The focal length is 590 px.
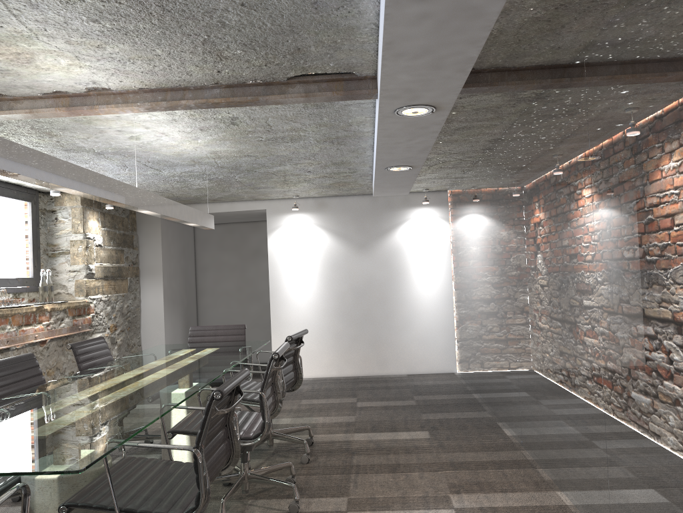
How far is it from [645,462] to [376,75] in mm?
1972

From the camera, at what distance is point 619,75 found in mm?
2239

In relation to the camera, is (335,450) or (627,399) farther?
(335,450)

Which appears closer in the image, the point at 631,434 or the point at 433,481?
the point at 631,434

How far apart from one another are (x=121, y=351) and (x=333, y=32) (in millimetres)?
5199

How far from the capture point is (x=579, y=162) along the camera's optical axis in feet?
8.82

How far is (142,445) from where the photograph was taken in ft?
6.58

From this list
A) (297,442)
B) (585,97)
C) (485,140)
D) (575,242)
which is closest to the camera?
(585,97)

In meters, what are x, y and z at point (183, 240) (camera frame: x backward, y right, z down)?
(-8.03, -2.14, -0.21)

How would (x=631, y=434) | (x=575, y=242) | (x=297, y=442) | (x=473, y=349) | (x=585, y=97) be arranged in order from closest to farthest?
(x=631, y=434) → (x=585, y=97) → (x=575, y=242) → (x=297, y=442) → (x=473, y=349)

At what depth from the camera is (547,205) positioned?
10.5 ft

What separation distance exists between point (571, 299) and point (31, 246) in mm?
4834

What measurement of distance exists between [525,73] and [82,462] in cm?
244

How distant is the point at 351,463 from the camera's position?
3.81 metres

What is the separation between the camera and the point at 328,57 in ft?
8.34

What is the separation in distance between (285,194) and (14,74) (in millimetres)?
4250

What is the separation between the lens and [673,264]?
6.25 feet

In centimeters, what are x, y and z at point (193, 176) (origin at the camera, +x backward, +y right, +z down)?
(-529, -133, -72)

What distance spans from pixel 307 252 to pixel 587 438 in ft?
15.3

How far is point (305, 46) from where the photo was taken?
241 cm

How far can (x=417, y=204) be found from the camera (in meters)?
7.03

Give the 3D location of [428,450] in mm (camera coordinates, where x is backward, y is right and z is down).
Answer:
(-4000, 589, 1310)

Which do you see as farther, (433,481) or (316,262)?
(316,262)
